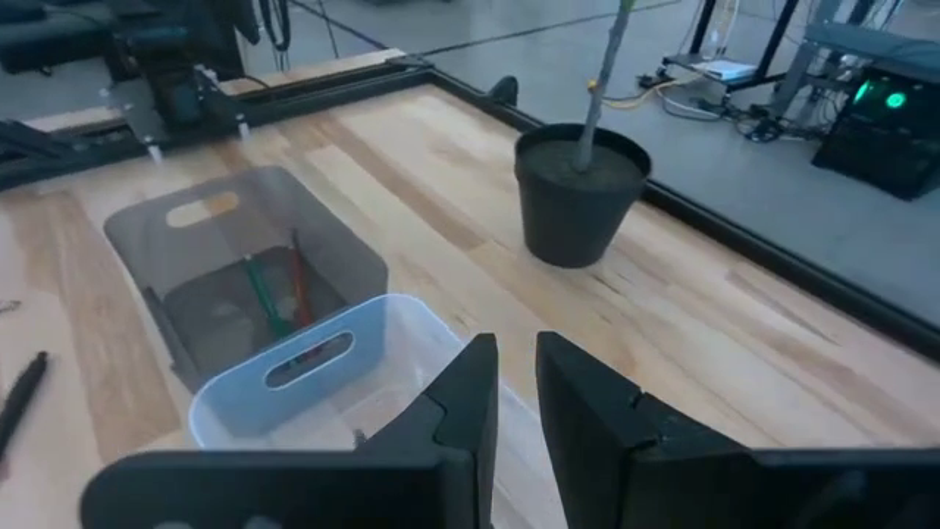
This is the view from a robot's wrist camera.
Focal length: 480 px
> How much should the hand move in the plane at right angles to the fingers to point right at the thin stick at column 585, row 144?
[a] right: 8.8 cm, up: 0.9 cm [b] left: 8.8 cm, up: 0.9 cm
[a]
> Is the thin stick at column 585, row 144 still farther away than 40 cm along the line the tool tip is pointing?
[a] Yes [b] No
[b]
